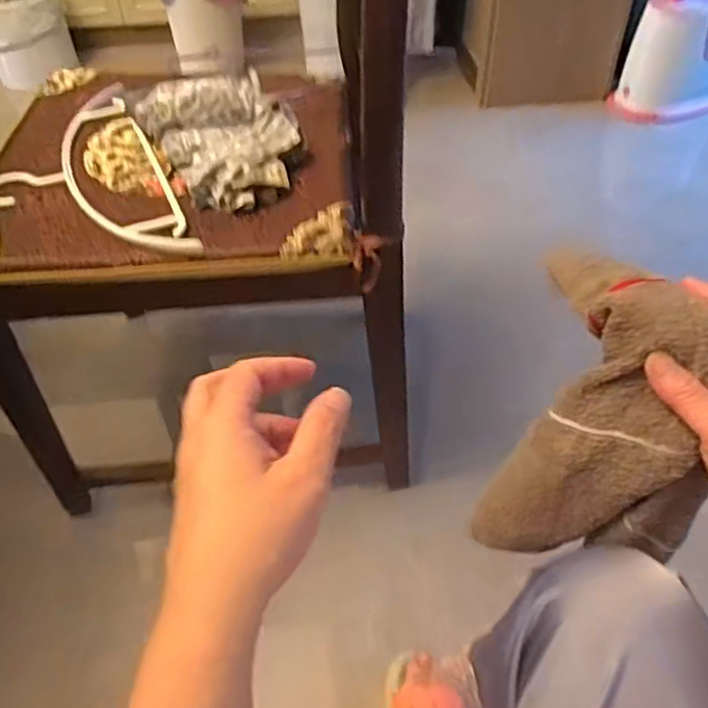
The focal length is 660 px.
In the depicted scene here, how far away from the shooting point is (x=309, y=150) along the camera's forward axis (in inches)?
30.78

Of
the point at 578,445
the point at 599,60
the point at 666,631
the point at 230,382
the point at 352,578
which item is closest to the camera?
the point at 230,382

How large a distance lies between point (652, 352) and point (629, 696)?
195 mm

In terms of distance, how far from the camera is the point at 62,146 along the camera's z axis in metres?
0.813

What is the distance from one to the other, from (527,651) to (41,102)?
0.918 meters

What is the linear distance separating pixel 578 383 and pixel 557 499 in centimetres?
9.2

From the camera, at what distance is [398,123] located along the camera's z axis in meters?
0.596

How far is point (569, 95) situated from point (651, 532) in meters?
1.732

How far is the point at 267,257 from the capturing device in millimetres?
679

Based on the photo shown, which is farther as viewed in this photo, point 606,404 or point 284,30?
point 284,30

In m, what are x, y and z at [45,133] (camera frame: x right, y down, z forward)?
(-0.396, -0.281, 0.843)

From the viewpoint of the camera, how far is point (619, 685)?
14.50 inches

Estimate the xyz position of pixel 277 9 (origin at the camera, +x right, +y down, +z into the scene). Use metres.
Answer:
(-0.215, -0.952, 1.847)

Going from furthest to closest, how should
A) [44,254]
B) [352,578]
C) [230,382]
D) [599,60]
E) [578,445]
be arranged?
[599,60], [352,578], [44,254], [578,445], [230,382]

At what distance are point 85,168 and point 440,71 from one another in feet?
5.169

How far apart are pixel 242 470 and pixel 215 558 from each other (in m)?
0.039

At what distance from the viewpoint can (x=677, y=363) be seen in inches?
14.80

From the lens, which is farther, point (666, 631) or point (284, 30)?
point (284, 30)

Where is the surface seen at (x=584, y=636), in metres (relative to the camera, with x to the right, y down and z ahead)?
(0.136, 0.168, 0.384)

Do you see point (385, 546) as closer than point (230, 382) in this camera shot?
No

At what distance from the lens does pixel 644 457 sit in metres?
0.402

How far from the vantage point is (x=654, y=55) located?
1.762 meters

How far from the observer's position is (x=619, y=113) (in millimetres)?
1904
